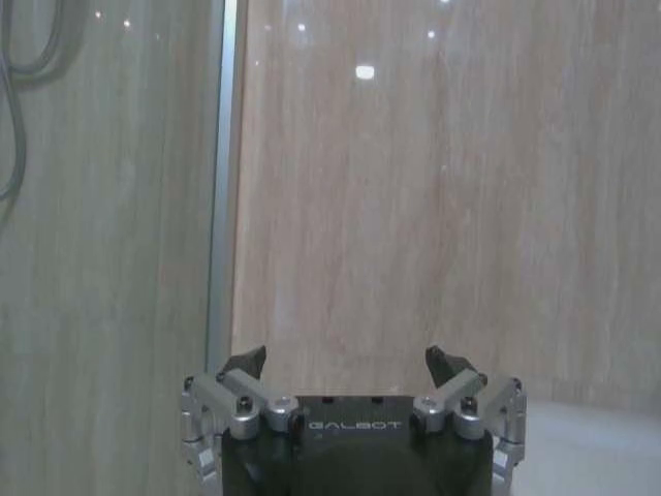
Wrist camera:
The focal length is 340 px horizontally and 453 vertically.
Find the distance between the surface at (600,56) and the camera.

21.7 inches.

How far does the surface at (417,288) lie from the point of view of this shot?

23.2 inches.

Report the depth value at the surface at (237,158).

23.7 inches.

